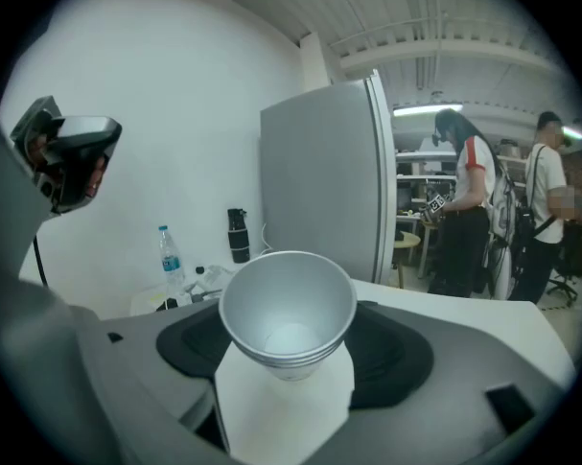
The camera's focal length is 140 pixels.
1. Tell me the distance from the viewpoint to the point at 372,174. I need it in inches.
17.4 inches
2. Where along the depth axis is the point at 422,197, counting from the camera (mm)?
2053 millimetres
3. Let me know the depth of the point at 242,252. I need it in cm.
65.6 centimetres
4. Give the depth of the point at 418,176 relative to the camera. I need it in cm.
197.2 centimetres
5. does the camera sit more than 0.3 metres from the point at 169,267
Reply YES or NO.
YES
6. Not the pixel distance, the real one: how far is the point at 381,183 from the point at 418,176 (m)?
2.602 metres
